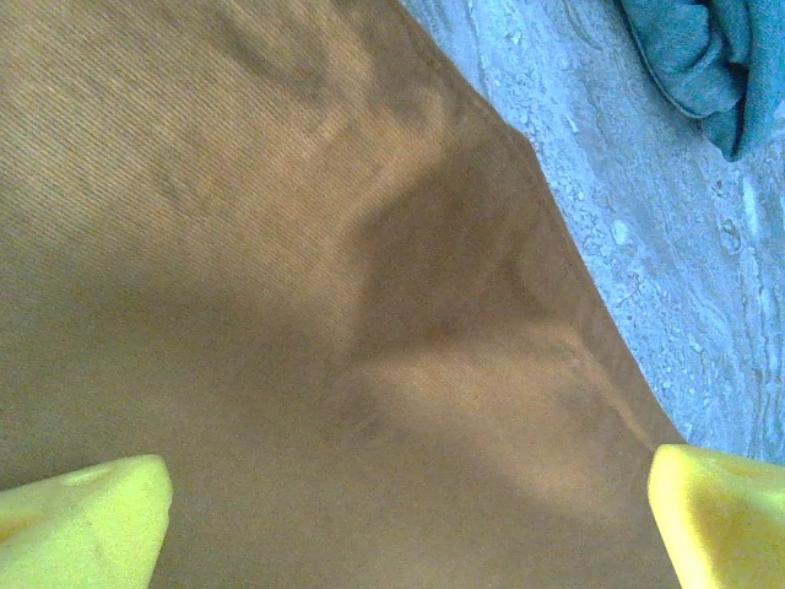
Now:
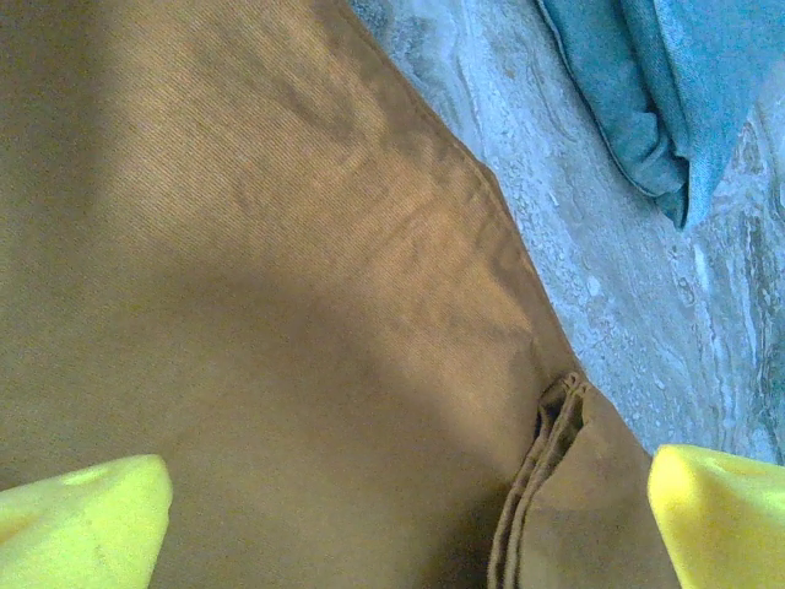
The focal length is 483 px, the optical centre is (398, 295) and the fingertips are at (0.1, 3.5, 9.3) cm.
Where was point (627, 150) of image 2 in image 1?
[667, 58]
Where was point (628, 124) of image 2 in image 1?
[670, 22]
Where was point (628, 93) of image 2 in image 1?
out of view
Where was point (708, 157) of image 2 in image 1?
[774, 62]
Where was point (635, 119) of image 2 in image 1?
[680, 14]
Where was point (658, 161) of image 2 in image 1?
[706, 71]
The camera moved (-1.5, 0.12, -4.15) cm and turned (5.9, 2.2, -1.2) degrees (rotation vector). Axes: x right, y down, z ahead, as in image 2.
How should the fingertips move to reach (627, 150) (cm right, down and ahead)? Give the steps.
Match in image 1: (667, 58)
Lens distortion: small
With the camera's turn undone = (667, 58) rotated by (-5.9, -2.2, 1.2) degrees = (637, 126)
Disparity in y = 126 − 150 = -24 px
Pixels from centre = 126 − 295 = -169 px
Depth = (focal length × move down − pixels from centre × move ahead) ÷ disparity = (483 × 0.12 − (-169) × (-4.15)) ÷ (-24) = (57.96 − 701.35) ÷ (-24) = -643.39 ÷ (-24) = 26.8 cm
Right of the camera = (x − centre x) × depth ÷ focal length = (627 − 398) × 26.8 ÷ 483 = 12.7 cm
Down from the camera = (y − centre y) × depth ÷ focal length = (150 − 295) × 26.8 ÷ 483 = -8.0 cm
From the fingertips = (right, down, depth) − fingertips = (12.7, -8.0, 26.8) − (0.1, 3.5, 9.3) = (12.6, -11.5, 17.5) cm
Between the fingers? no
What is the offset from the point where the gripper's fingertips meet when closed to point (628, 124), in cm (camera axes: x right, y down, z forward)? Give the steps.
Match in image 1: (670, 22)
Lens distortion: small
With the camera's turn undone = (670, 22) rotated by (-5.9, -2.2, 1.2) degrees = (638, 94)
Disparity in y = 94 − 124 = -30 px
Pixels from centre = 94 − 295 = -201 px
Depth = (focal length × move down − pixels from centre × move ahead) ÷ disparity = (483 × 0.12 − (-201) × (-4.15)) ÷ (-30) = (57.96 − 834.15) ÷ (-30) = -776.19 ÷ (-30) = 25.9 cm
Right of the camera ≈ 12.5 cm
Down from the camera ≈ -9.3 cm
From the fingertips = (right, down, depth) − fingertips = (12.5, -9.3, 25.9) − (0.1, 3.5, 9.3) = (12.4, -12.8, 16.6) cm
Between the fingers? no
